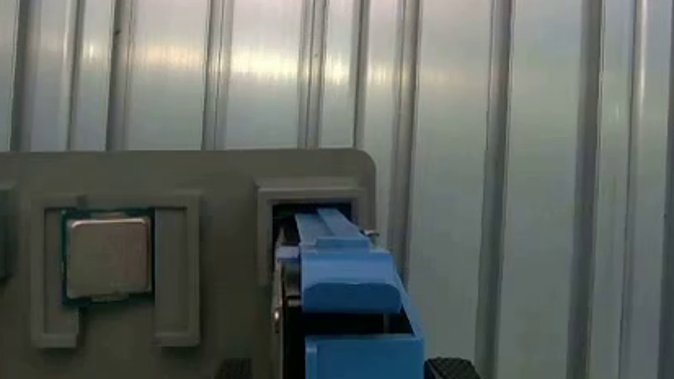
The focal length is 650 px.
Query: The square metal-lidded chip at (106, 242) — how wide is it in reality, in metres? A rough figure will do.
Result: ~0.03 metres
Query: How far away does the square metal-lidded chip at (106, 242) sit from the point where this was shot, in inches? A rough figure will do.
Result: ~10 inches
